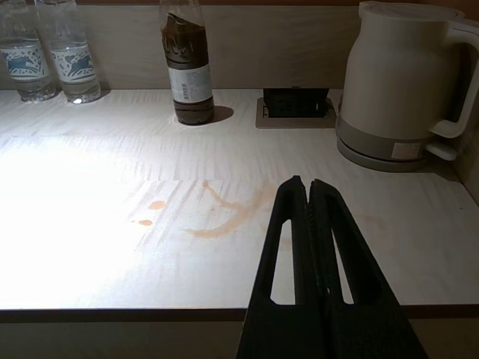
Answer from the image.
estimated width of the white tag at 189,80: 60 millimetres
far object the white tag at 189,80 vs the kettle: The white tag
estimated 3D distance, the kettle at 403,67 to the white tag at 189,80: 311 millimetres
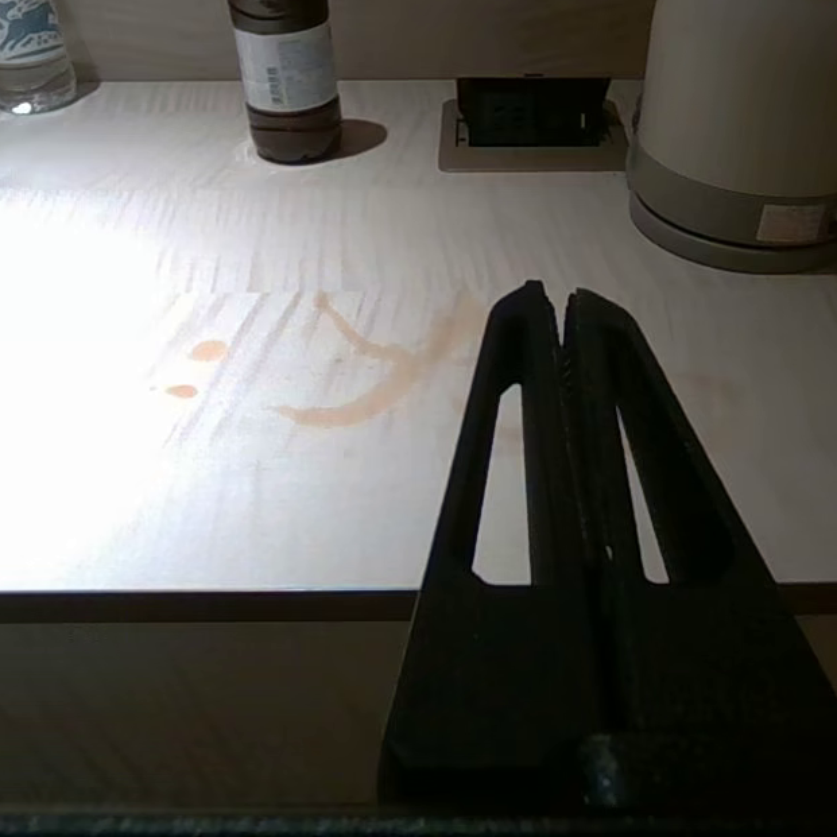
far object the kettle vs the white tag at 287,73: The white tag
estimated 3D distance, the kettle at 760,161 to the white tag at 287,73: 306 millimetres
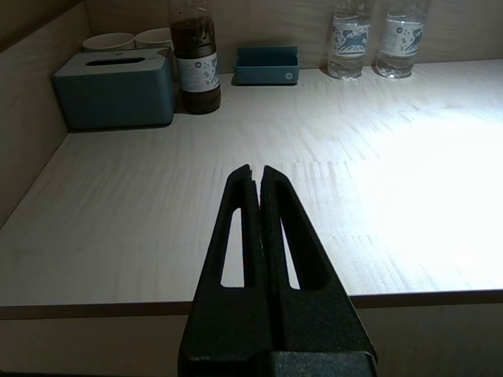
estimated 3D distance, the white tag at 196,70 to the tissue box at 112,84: 123 millimetres
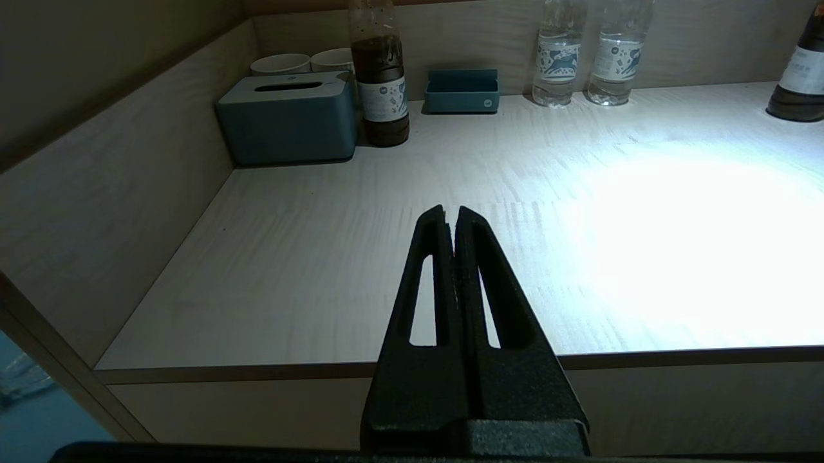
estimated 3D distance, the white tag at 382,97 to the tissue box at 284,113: 123 millimetres
